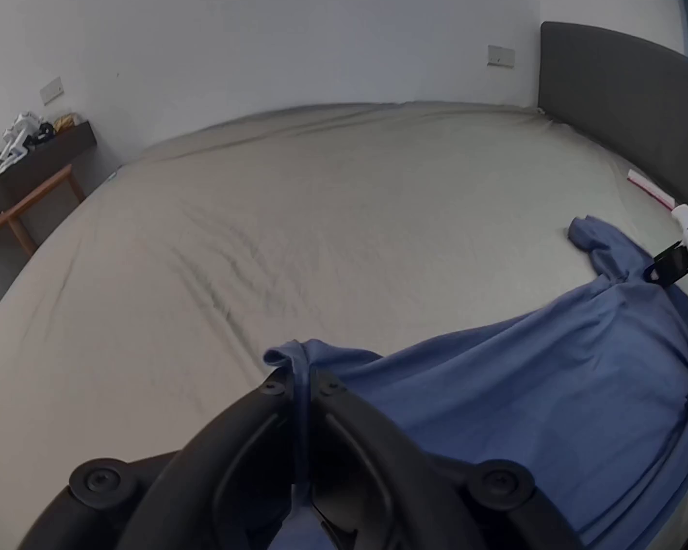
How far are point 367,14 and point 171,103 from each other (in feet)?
2.982

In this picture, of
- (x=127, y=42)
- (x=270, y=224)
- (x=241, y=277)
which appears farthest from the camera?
(x=127, y=42)

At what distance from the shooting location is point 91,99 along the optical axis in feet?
2.317

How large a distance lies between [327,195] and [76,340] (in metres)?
0.467

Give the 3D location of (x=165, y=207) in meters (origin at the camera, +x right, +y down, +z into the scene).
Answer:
(-0.380, -0.141, 0.492)

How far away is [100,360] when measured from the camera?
0.768 ft

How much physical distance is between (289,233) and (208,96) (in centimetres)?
95.5

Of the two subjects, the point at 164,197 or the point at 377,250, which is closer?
the point at 377,250

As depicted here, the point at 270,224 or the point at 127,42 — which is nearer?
the point at 270,224

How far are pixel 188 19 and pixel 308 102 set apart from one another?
636 millimetres

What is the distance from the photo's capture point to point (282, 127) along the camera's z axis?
0.817 m

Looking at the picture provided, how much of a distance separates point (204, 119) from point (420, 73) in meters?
0.964

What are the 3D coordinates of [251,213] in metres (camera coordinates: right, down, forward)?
(-0.158, -0.106, 0.444)

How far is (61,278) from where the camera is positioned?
33.9 cm

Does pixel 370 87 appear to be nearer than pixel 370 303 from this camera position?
No

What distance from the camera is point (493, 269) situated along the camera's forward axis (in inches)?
12.83

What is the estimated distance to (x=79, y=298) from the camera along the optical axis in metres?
0.304

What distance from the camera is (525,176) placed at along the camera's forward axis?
1.670 ft

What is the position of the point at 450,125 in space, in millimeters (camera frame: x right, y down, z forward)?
(361, -468, 767)

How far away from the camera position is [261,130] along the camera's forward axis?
808 mm

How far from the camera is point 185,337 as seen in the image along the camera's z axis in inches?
10.54

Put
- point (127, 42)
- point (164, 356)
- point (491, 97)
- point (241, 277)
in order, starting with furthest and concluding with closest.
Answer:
point (491, 97) → point (127, 42) → point (241, 277) → point (164, 356)

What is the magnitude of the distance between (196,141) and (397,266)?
91.5 cm
